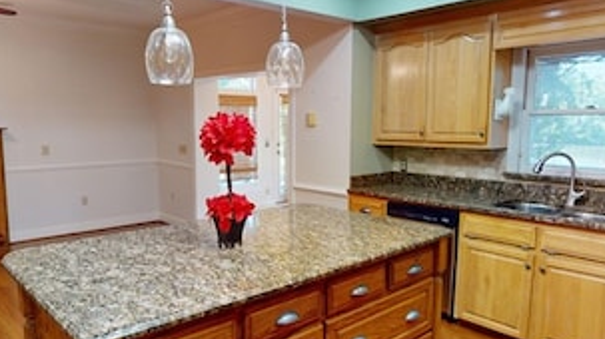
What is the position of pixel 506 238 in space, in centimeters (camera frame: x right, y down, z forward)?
(124, 42, 294)

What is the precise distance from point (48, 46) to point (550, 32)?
5.01m

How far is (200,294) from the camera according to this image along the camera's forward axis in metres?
1.51

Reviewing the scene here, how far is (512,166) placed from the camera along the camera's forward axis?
3.51 meters

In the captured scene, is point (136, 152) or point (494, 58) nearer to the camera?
point (494, 58)

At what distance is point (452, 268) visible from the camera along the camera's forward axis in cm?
326

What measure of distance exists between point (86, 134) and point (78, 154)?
260 millimetres

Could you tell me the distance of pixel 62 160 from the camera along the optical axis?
564 centimetres

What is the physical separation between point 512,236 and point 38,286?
2521 millimetres

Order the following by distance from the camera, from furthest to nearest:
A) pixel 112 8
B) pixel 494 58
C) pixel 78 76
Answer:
pixel 78 76
pixel 112 8
pixel 494 58

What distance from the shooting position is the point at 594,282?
8.57 feet

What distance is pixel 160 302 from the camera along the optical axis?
1.44 m

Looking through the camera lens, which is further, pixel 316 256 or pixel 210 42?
pixel 210 42

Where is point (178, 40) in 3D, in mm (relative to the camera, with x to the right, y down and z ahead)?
(-470, -485, 1826)

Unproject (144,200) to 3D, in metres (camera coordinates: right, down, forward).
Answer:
(-2.10, 0.42, 6.35)

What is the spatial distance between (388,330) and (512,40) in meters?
2.05

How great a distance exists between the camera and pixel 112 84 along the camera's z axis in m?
5.90

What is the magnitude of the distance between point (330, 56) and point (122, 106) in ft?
10.6

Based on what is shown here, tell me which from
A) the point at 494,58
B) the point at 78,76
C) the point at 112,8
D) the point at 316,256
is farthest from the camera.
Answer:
the point at 78,76

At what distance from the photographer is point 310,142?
418 cm

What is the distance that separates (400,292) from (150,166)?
4911 millimetres

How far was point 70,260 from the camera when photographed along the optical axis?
1.82 m

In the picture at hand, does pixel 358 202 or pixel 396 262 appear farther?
pixel 358 202
